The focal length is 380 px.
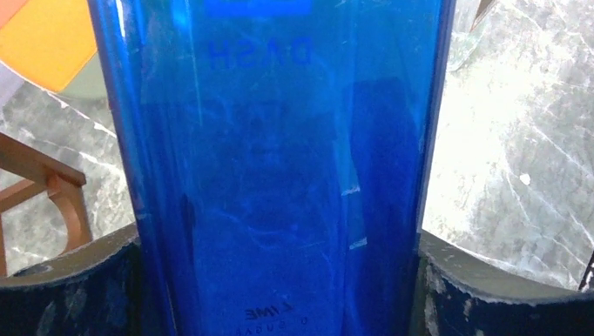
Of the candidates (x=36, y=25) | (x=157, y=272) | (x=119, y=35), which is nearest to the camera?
(x=119, y=35)

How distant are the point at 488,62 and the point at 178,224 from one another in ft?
1.39

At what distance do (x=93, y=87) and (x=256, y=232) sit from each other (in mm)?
401

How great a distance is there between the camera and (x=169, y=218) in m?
0.09

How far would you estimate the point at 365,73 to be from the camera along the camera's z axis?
0.282 feet

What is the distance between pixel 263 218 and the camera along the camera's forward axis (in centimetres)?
9.5

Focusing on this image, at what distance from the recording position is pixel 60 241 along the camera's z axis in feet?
1.42

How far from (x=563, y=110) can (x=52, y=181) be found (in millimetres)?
549

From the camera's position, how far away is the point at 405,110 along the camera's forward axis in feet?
0.30

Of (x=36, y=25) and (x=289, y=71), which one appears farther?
(x=36, y=25)

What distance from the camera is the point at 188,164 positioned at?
0.290 feet

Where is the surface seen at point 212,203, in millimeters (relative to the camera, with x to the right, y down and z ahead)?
(-21, 9, 92)

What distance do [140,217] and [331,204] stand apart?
4.8 cm

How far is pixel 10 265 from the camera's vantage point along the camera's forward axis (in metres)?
0.43

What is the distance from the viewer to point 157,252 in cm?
9.6

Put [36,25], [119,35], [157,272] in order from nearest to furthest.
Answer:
[119,35] < [157,272] < [36,25]

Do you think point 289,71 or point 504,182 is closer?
point 289,71

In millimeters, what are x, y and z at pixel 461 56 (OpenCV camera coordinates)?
(187, -127, 421)

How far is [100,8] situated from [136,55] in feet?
0.04

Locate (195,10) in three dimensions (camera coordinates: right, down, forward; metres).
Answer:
(-0.021, -0.033, 0.077)

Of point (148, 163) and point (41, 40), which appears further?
point (41, 40)

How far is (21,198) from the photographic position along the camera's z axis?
430 millimetres

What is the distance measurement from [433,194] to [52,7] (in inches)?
15.81
